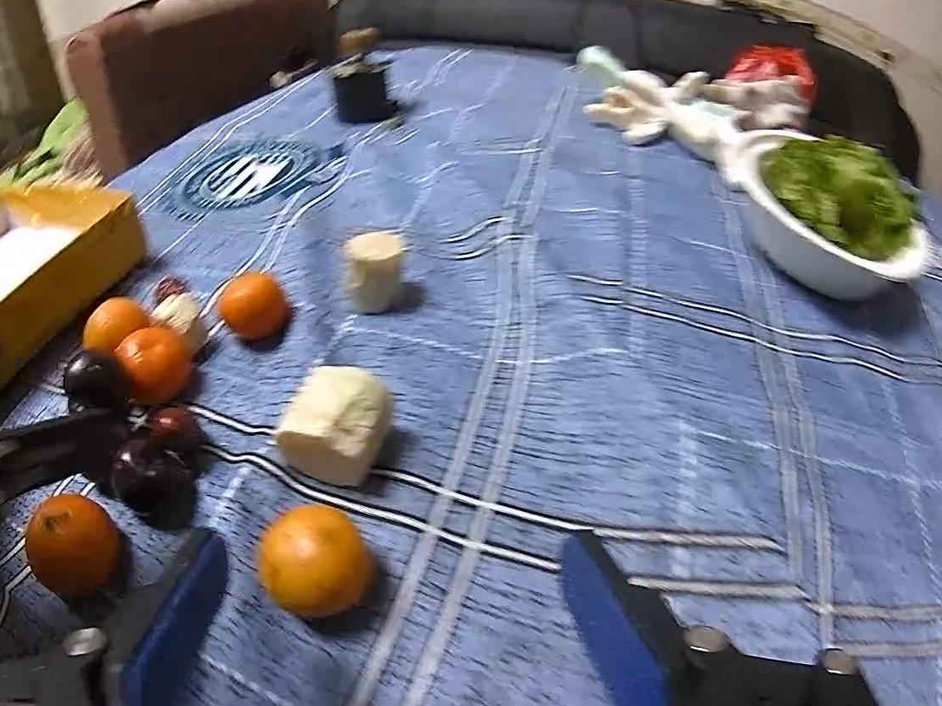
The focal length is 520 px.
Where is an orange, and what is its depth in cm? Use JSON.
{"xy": [315, 559], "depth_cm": 13.4}
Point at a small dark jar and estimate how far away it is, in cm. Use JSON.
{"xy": [361, 88], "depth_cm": 41.5}
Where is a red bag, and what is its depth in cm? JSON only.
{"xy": [769, 67], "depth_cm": 66.7}
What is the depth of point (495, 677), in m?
0.13
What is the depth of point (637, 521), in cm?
15.7
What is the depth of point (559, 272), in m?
0.25
